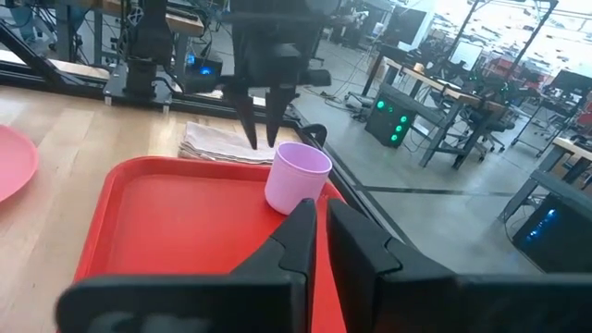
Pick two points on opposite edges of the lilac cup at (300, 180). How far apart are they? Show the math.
Real size ≈ 8.3 cm
Endpoints: (269, 172), (323, 186)
Size in the image = sqrt((323 - 269)^2 + (186 - 172)^2) = 56 px
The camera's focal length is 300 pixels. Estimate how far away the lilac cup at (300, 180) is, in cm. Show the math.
Distance from the camera = focal length * real size / size in the image = 300 * 8.3 / 56 = 44.5 cm
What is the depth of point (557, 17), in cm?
385.9
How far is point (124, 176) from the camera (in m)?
0.402
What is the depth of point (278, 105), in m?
0.392
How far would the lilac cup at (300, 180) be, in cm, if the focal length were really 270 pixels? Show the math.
Distance from the camera = focal length * real size / size in the image = 270 * 8.3 / 56 = 40.0 cm
